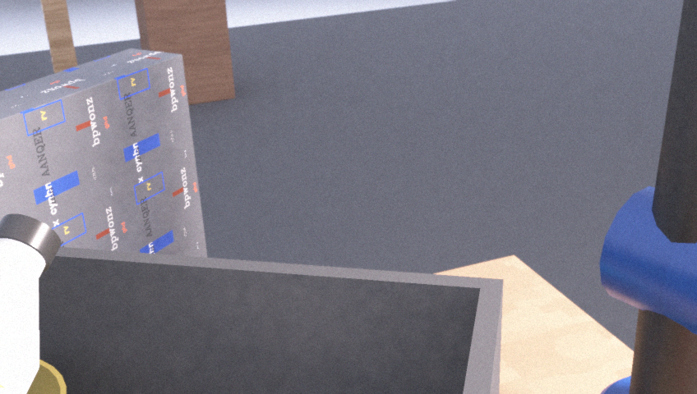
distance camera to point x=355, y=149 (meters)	3.0
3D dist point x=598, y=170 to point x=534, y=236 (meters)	0.5
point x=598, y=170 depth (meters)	2.7
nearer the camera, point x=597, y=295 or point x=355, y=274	point x=355, y=274
